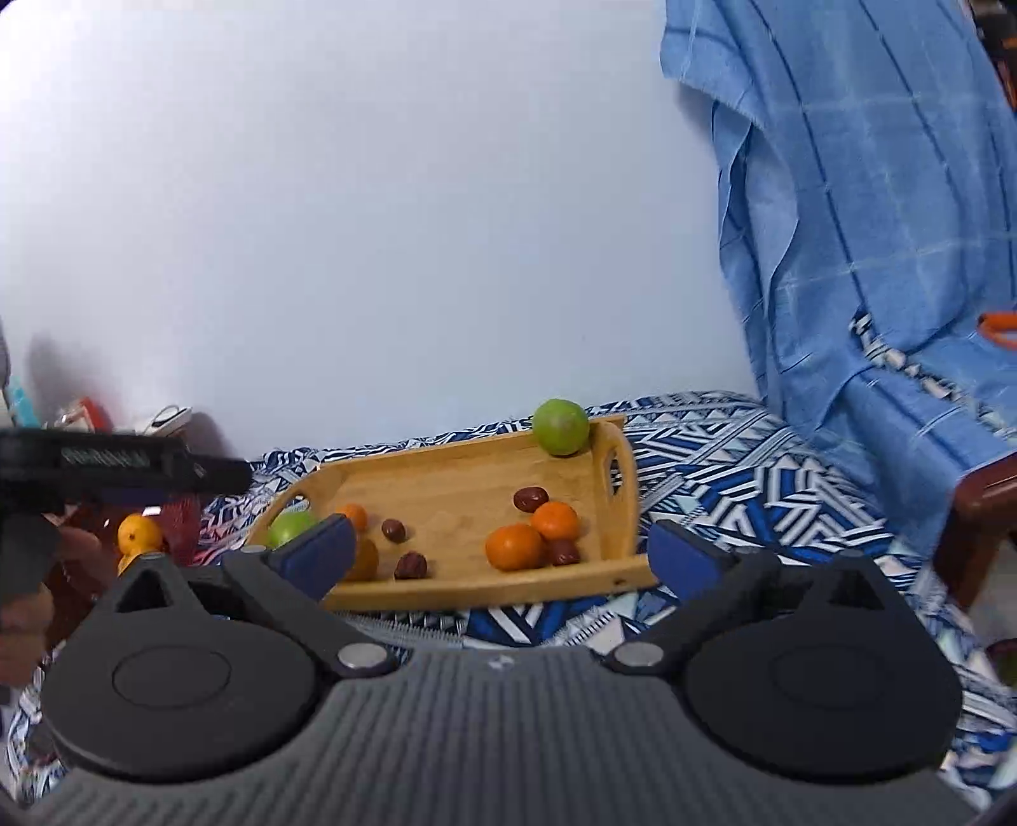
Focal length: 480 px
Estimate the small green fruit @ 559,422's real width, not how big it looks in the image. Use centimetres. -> That'd be about 5.6 cm.
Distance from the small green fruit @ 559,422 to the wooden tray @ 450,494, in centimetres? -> That's roughly 13.0 cm.
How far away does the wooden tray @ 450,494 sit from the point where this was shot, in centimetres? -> 46.3 cm or so.
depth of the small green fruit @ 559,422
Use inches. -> Depth: 18.4 in.
